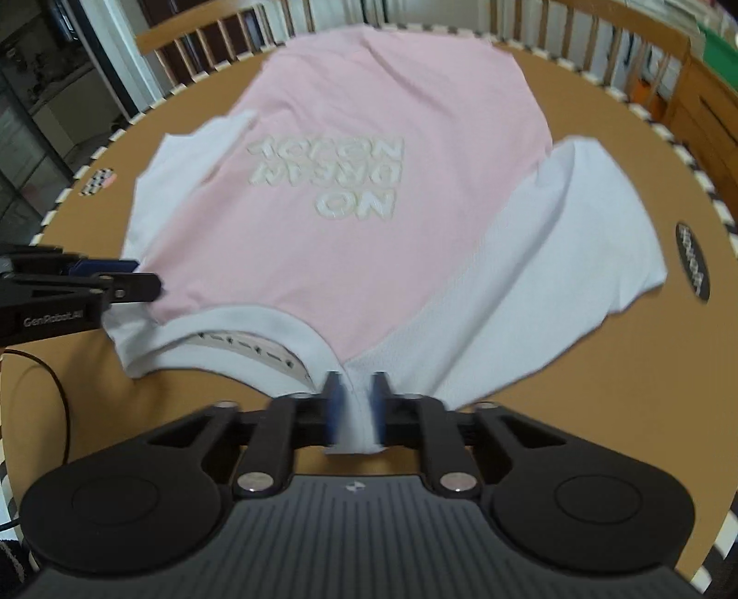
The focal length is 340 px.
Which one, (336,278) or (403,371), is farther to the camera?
(336,278)

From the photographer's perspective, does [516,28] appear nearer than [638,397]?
No

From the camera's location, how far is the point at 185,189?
0.889 feet

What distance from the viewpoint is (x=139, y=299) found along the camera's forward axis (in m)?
0.18

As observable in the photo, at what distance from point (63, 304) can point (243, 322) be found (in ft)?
0.34

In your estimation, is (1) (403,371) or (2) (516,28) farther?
(2) (516,28)

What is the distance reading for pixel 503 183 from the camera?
0.21m

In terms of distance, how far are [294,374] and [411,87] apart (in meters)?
0.30

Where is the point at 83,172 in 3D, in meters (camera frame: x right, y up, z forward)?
(-0.400, 0.183, 0.362)

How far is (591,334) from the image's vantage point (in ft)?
0.53

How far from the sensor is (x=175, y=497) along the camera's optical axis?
46mm

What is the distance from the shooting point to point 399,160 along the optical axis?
242 mm

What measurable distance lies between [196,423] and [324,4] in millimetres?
1251

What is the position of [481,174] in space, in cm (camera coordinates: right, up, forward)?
(9.0, 8.7, 22.2)

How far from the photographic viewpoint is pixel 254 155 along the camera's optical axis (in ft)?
0.90

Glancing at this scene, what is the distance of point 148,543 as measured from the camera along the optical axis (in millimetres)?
34

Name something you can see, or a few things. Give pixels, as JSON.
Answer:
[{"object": "dark oval label", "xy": [692, 258]}]
